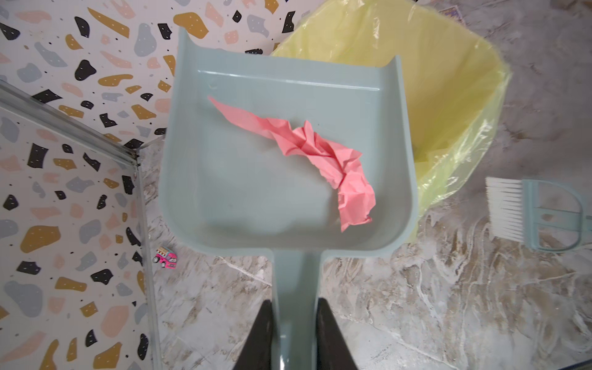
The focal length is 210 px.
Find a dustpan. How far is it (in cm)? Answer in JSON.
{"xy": [247, 201], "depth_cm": 11.8}
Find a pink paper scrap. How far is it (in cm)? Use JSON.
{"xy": [336, 159], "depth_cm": 12.3}
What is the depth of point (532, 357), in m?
0.321
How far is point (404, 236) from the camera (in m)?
0.095
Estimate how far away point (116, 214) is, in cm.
53.9
